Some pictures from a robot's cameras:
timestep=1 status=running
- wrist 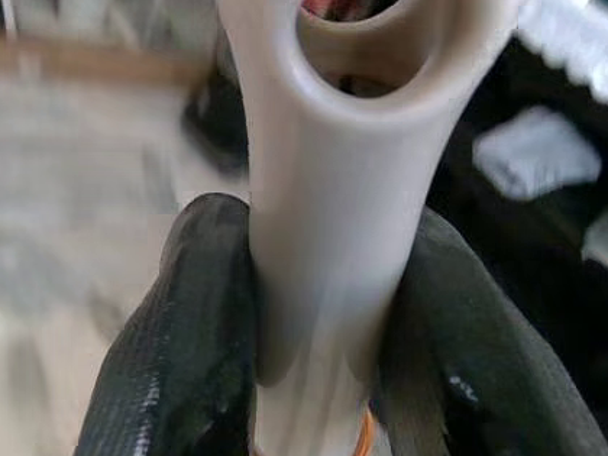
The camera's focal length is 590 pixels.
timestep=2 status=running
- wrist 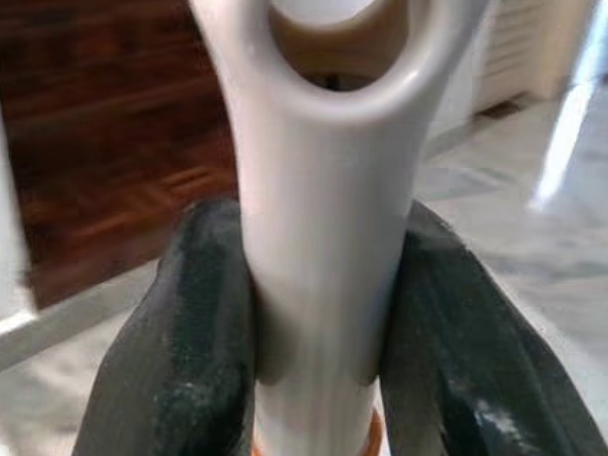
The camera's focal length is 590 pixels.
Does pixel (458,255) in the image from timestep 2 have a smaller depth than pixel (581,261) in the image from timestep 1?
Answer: yep
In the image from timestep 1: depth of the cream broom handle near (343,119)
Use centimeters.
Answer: 6
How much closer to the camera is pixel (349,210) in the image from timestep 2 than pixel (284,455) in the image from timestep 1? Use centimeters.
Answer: 4
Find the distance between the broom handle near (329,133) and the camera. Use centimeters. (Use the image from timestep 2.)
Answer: 6
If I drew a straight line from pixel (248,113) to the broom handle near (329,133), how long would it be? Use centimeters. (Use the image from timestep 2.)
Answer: 1
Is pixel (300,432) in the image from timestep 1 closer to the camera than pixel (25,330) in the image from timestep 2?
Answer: yep
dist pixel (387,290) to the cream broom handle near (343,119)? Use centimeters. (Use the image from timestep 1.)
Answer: 3
